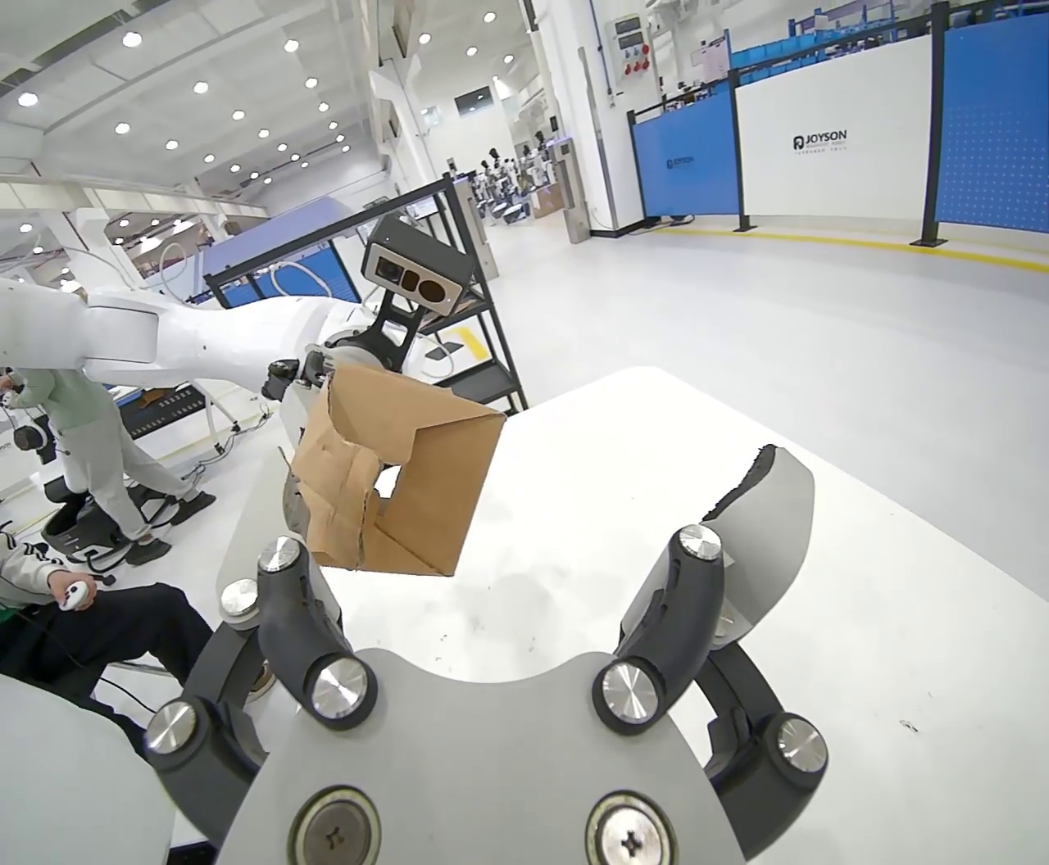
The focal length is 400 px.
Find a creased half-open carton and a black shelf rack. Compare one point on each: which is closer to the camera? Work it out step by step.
Creased half-open carton: at (370, 422), depth ≈ 16.6 cm
Black shelf rack: at (493, 382), depth ≈ 142.7 cm
Compare the depths: 16.6 < 142.7
Closer: creased half-open carton
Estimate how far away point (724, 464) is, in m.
0.443
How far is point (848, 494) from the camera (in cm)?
35.8
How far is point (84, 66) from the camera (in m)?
2.993
